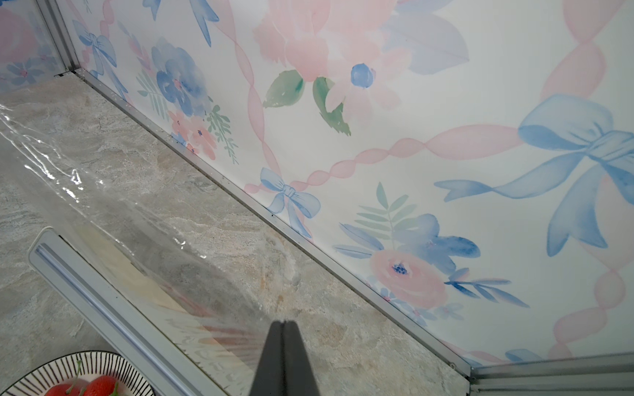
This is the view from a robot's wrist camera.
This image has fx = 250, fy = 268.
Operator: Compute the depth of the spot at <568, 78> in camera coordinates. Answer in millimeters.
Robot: about 248 millimeters
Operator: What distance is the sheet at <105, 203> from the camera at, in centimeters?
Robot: about 42.8 centimeters
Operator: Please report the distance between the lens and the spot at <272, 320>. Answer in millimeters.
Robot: about 434 millimeters
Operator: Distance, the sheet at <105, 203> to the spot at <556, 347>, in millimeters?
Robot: about 794 millimeters
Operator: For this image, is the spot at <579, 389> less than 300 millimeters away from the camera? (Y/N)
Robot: N
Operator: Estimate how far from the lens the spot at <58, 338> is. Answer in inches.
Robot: about 12.3 inches
